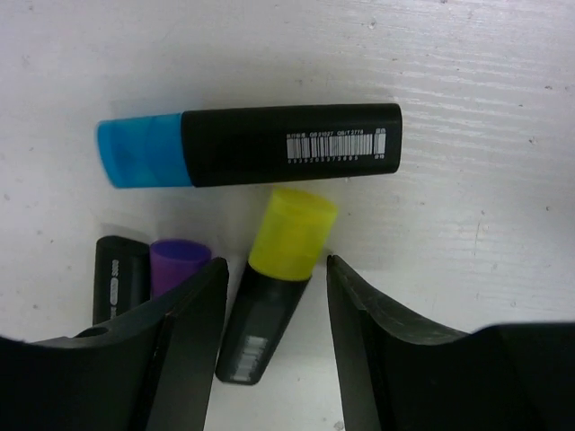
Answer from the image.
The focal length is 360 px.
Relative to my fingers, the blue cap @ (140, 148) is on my left.
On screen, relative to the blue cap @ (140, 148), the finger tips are lower.
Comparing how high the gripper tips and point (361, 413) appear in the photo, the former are higher.
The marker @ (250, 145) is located 5 centimetres from the end effector's fingertips.
